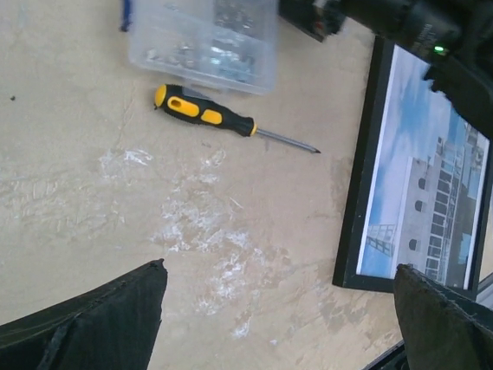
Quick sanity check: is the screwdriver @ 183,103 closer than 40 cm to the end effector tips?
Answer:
yes
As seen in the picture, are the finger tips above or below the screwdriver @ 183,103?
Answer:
below
